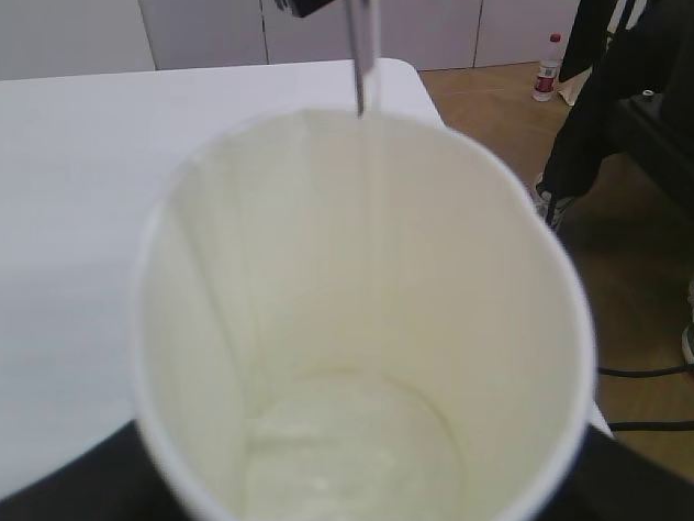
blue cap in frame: No.
red cap (x, y): (555, 39)
